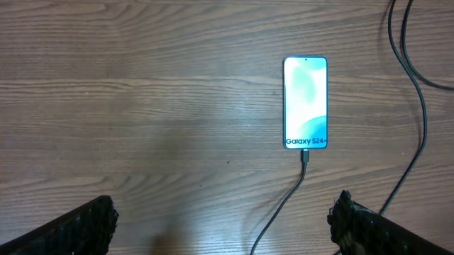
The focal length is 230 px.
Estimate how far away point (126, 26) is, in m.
0.377
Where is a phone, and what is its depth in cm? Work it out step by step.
Pixel: (305, 67)
Endpoints: (305, 56), (305, 148)
Size in the image = 148 − 56 = 92 px
Actual size ≈ 15.7 cm
Distance = focal length × actual size ÷ size in the image = 230 × 15.7 ÷ 92 = 39.2 cm
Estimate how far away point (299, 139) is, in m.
0.395
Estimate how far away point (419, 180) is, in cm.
42.1
